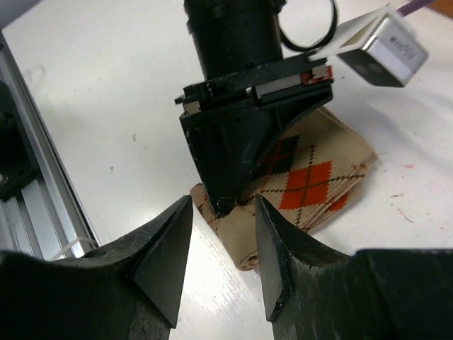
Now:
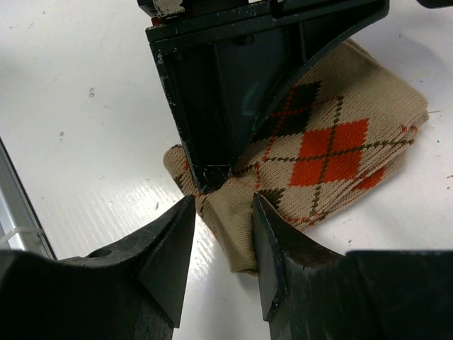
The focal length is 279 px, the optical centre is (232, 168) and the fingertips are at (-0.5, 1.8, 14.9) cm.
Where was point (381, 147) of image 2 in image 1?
[341, 180]
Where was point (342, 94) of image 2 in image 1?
[314, 144]
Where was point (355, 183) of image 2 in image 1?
[326, 206]
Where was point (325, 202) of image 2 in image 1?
[304, 220]
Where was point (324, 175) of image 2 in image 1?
[304, 201]
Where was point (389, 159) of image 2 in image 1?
[349, 188]
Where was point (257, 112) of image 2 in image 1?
[252, 162]
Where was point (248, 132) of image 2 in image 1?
[247, 174]
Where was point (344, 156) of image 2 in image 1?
[317, 187]
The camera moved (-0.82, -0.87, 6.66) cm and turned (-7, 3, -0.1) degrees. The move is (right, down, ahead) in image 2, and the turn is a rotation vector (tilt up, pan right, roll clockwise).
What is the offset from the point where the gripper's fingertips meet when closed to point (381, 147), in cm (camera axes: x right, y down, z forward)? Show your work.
In image 1: (341, 180)
Lens distortion: small
With the camera's turn undone = (341, 180) rotated by (7, -3, 0.1) degrees = (325, 146)
Parallax in x = 325 - 381 = -56 px
Pixels from centre = 325 - 232 = 93 px
Depth = (focal length * move right - pixels from centre * move ahead) / parallax = (279 * (-0.82) - 93 * 6.66) / (-56) = (-228.78 - 619.38) / (-56) = -848.16 / (-56) = 15.1 cm
Right of the camera = (x - centre x) * depth / focal length = (381 - 232) * 15.1 / 279 = 8.1 cm
Down from the camera = (y - centre y) * depth / focal length = (147 - 168) * 15.1 / 279 = -1.1 cm
From the fingertips = (right, down, depth) - fingertips = (8.1, -1.1, 15.1) - (-0.5, 1.8, 14.9) = (8.6, -2.9, 0.2) cm
If I closed now, would that point be between the fingertips? no
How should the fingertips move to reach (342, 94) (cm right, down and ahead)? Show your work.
In image 1: (314, 144)
Lens distortion: small
With the camera's turn undone = (314, 144) rotated by (7, -3, 0.1) degrees = (300, 110)
Parallax in x = 300 - 342 = -42 px
Pixels from centre = 300 - 232 = 68 px
Depth = (focal length * move right - pixels from centre * move ahead) / parallax = (279 * (-0.82) - 68 * 6.66) / (-42) = (-228.78 - 452.88) / (-42) = -681.66 / (-42) = 16.2 cm
Right of the camera = (x - centre x) * depth / focal length = (342 - 232) * 16.2 / 279 = 6.4 cm
Down from the camera = (y - centre y) * depth / focal length = (94 - 168) * 16.2 / 279 = -4.3 cm
From the fingertips = (right, down, depth) - fingertips = (6.4, -4.3, 16.2) - (-0.5, 1.8, 14.9) = (6.9, -6.1, 1.3) cm
If I closed now, would that point be between the fingertips? no
